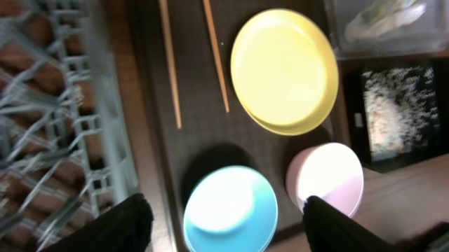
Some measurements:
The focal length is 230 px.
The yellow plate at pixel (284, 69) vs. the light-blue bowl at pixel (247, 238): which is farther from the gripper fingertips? The yellow plate
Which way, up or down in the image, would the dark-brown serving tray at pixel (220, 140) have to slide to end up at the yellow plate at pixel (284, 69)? Up
